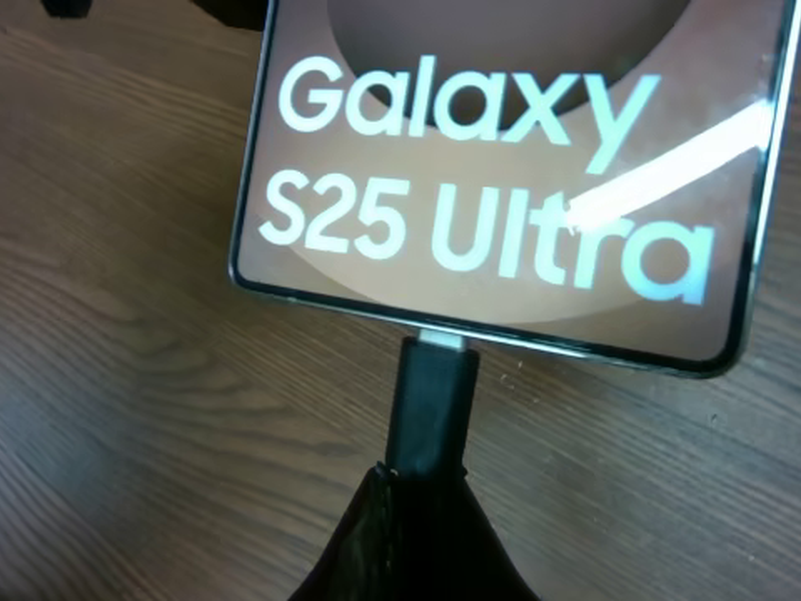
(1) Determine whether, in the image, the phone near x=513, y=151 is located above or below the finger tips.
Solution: above
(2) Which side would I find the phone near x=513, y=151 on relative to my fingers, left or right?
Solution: right
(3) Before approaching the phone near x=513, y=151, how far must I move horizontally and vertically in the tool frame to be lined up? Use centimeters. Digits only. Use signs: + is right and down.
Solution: (1.2, -5.8)
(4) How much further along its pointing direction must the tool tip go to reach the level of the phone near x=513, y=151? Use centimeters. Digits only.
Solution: 0.6
